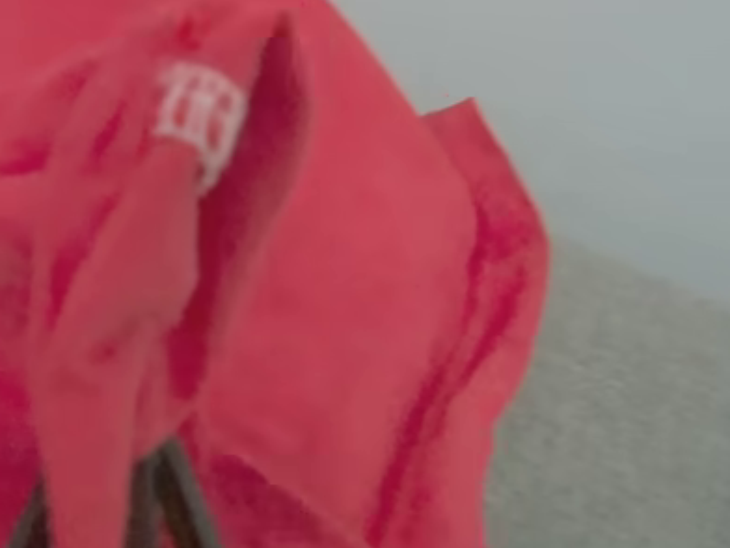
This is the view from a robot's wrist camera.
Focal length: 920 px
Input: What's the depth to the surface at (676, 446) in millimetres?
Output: 273 millimeters
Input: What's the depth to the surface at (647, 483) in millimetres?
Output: 261 millimeters
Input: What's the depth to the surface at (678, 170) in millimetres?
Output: 440 millimeters
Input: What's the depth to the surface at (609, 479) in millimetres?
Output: 258 millimeters
